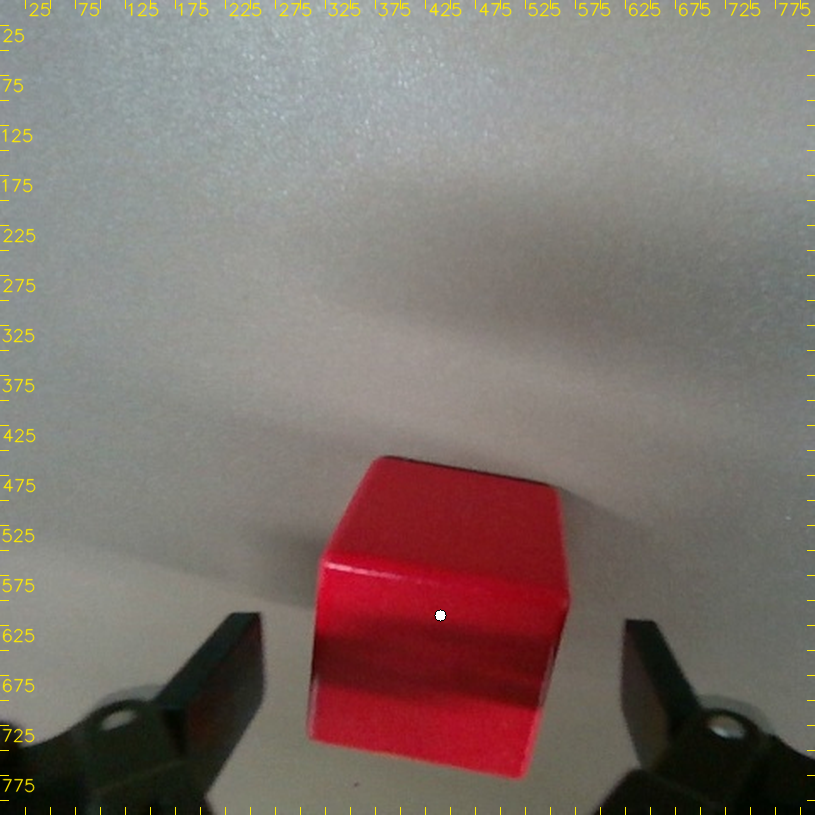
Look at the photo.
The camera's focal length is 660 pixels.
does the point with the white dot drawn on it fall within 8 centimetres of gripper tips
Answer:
yep
